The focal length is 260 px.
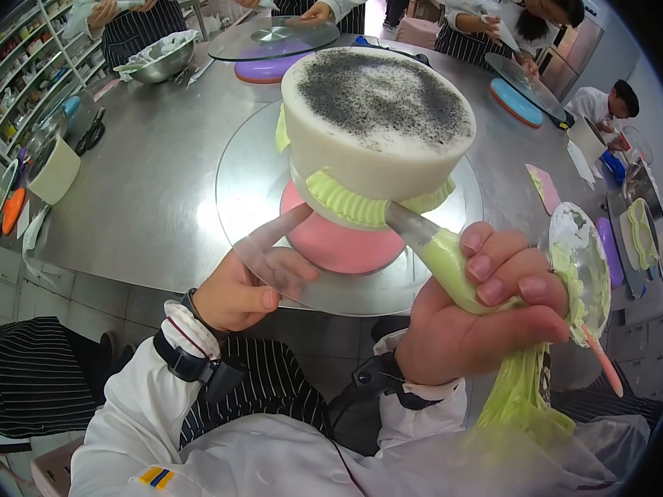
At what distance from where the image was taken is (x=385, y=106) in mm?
147

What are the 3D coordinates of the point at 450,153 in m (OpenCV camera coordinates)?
(0.074, -0.058, 0.137)

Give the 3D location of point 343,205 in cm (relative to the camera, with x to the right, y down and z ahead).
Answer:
(0.8, -3.0, 17.3)

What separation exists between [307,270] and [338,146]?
0.12 metres

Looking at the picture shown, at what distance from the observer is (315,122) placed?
0.448 ft

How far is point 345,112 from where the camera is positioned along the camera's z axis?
14.1cm

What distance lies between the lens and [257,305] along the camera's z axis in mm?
199

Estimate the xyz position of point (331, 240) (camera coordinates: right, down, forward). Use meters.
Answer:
(0.000, -0.009, 0.278)

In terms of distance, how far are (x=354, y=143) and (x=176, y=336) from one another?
24.7 cm

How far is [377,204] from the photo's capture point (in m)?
0.17

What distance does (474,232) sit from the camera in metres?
0.13

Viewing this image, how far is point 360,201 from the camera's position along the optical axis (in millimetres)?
173

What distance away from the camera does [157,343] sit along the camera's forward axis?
0.23 meters

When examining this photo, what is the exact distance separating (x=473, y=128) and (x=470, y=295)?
0.12 m

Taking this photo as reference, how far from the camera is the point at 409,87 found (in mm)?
159

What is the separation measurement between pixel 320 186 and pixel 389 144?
0.06 m
